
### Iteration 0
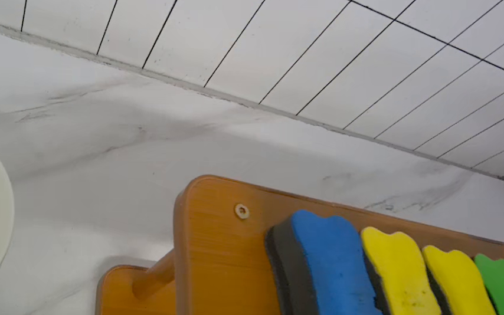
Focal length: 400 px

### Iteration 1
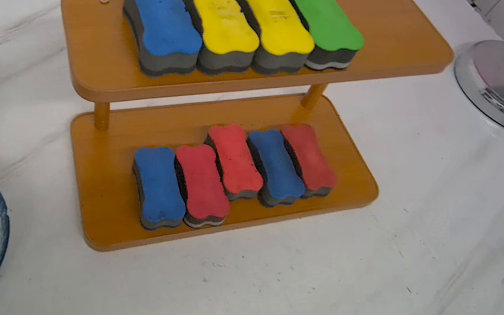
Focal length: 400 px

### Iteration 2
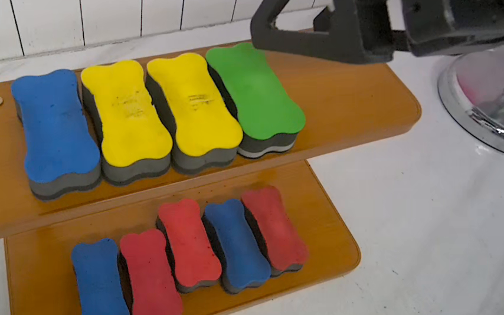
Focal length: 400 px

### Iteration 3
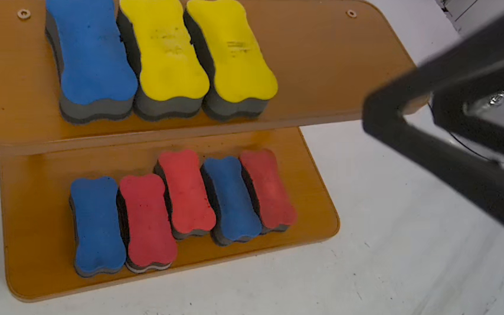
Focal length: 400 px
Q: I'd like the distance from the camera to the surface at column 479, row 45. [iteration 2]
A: 16.3 centimeters
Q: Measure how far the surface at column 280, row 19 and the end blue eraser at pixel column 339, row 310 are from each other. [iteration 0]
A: 30.6 centimeters
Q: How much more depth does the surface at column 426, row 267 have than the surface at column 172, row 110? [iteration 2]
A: 18.9 centimeters
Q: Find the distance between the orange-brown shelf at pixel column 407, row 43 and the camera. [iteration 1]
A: 34.6 centimeters
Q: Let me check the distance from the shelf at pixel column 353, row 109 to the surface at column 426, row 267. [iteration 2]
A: 19.5 centimeters
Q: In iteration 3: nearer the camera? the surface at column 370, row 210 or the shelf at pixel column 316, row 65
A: The shelf at pixel column 316, row 65
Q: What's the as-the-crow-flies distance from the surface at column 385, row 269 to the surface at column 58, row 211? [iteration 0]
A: 21.4 centimeters
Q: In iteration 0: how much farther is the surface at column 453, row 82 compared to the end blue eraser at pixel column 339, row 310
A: 38.0 centimeters
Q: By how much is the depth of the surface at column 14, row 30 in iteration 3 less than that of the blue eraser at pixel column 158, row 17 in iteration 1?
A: 5.0 centimeters
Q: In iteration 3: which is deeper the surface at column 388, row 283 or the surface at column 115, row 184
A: The surface at column 388, row 283
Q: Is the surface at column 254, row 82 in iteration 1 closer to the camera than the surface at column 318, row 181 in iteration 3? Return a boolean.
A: True
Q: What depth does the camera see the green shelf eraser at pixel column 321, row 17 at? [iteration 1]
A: 29.8 centimeters
